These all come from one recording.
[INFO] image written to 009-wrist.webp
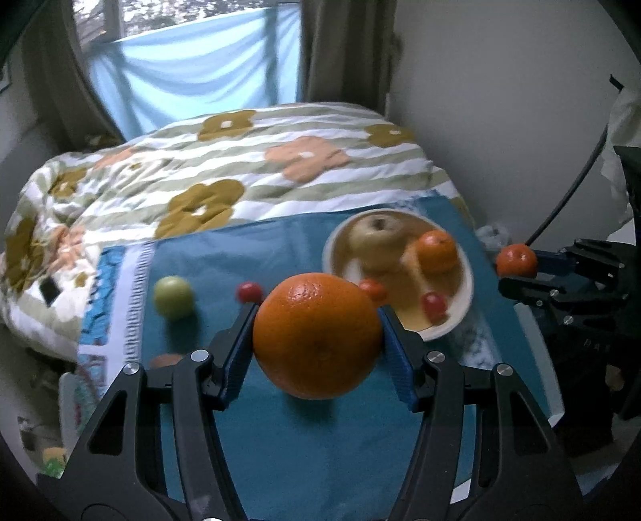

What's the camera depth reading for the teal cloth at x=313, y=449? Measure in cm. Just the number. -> 18.6
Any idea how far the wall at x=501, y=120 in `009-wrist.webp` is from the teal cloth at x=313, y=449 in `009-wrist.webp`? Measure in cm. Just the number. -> 101.5
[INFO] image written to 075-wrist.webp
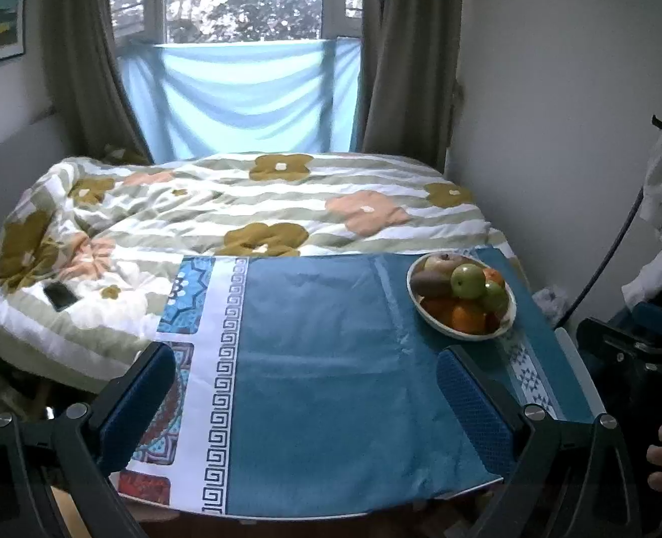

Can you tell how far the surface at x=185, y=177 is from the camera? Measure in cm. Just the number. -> 115.8
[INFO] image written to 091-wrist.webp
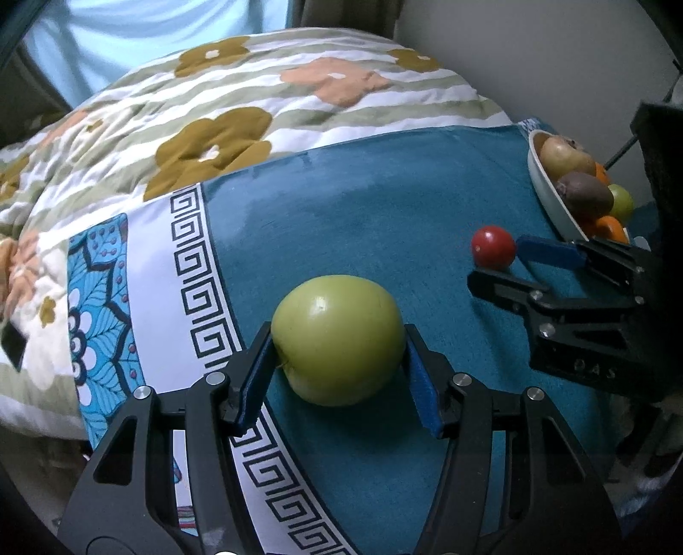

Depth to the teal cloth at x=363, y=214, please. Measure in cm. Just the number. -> 16.7
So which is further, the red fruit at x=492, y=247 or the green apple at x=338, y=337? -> red fruit
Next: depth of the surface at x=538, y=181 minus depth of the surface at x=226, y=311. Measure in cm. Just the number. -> 6.0
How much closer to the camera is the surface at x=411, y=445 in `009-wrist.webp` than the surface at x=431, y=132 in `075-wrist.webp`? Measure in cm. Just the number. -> 134.5
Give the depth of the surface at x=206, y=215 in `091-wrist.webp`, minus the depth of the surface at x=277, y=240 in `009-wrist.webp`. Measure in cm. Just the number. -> -20.3
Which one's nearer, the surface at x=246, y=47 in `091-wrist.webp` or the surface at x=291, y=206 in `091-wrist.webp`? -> surface at x=291, y=206 in `091-wrist.webp`
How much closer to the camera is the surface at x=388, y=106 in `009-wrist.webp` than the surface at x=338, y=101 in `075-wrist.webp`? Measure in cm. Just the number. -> 26.8
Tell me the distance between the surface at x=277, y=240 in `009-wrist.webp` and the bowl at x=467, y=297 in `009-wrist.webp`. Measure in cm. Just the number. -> 27.5
